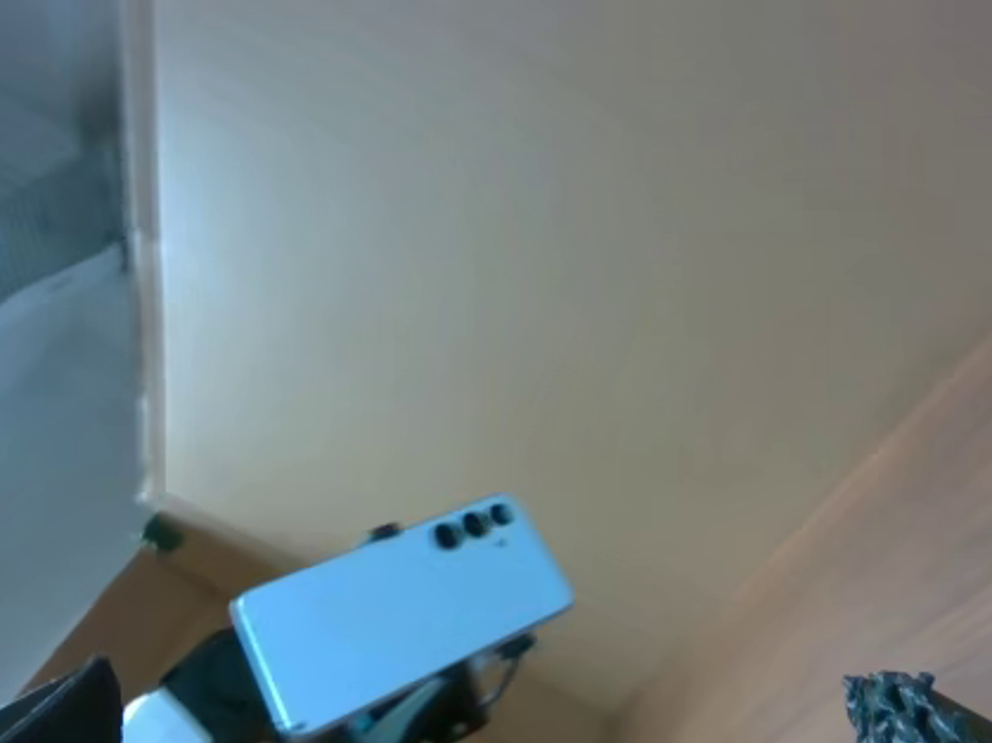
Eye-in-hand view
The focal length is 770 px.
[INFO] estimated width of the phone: 6.8 cm.
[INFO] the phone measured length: 14.4 cm.
